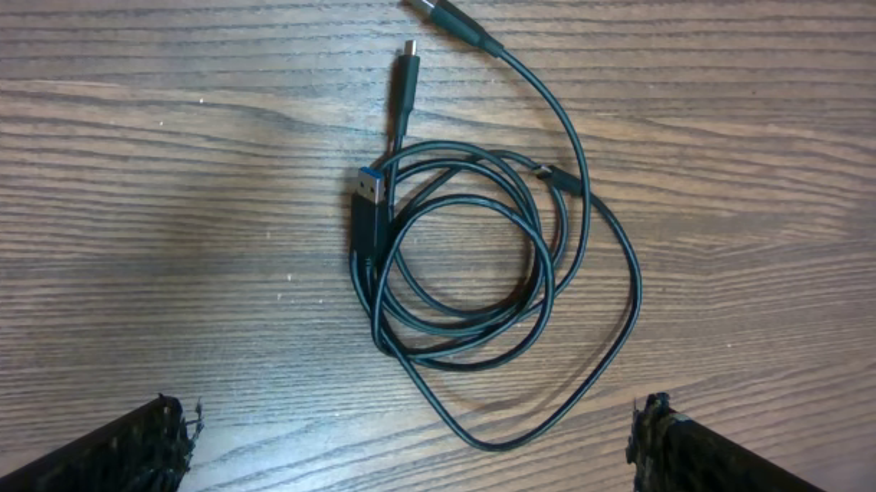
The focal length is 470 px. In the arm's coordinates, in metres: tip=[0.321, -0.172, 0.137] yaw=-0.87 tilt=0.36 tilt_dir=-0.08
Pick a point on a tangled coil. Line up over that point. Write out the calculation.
Tangled coil: pixel (368, 236)
Going straight down, the gripper lands at: (340, 269)
Offset right in the image ≈ 0.010 m
Offset up in the image ≈ 0.021 m
Image right, in the arm's axes = (cos(yaw), sin(yaw)) = (cos(-0.87), sin(-0.87)) = (0.645, -0.764)
Image up, in the arm's axes = (-sin(yaw), cos(yaw)) = (0.764, 0.645)
Move = offset right × image right + offset up × image up = 0.010 × (0.645, -0.764) + 0.021 × (0.764, 0.645) = (0.022, 0.006) m
Target = tip + move = (0.321, -0.172) + (0.022, 0.006) = (0.343, -0.166) m
Distance to move = √(0.022² + 0.006²) = 0.023 m
Already lined up (within 0.02 m)? 0.023 ≥ 0.02, so no
